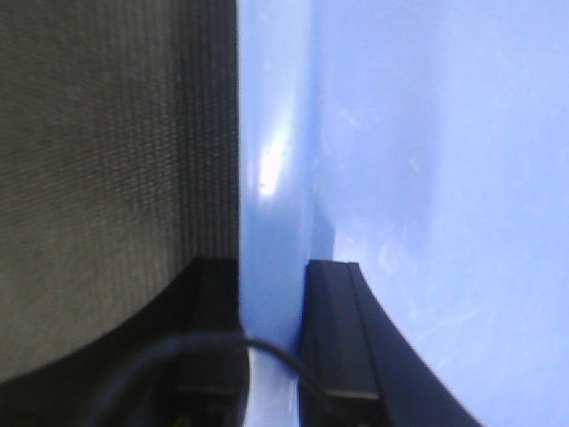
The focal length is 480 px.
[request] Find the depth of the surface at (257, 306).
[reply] The depth is 9.3 centimetres.
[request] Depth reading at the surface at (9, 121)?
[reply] It's roughly 13.3 centimetres from the lens.
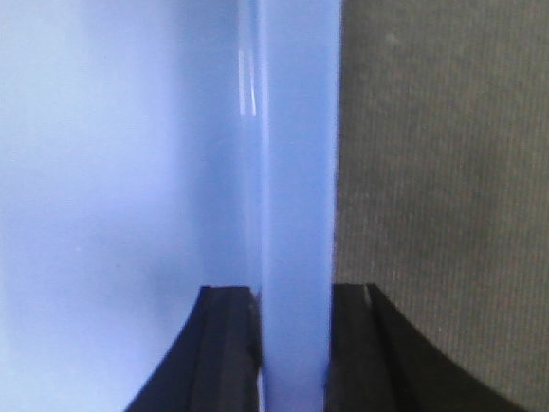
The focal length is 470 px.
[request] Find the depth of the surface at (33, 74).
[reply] The depth is 14.4 centimetres.
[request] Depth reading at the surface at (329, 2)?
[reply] It's roughly 7.0 centimetres from the lens.
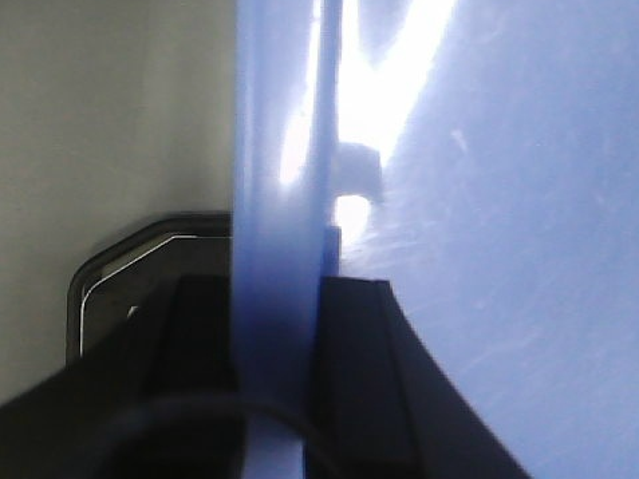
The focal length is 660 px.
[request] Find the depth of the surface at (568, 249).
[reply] The depth is 19.5 centimetres.
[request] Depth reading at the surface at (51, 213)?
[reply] It's roughly 87.1 centimetres from the lens.
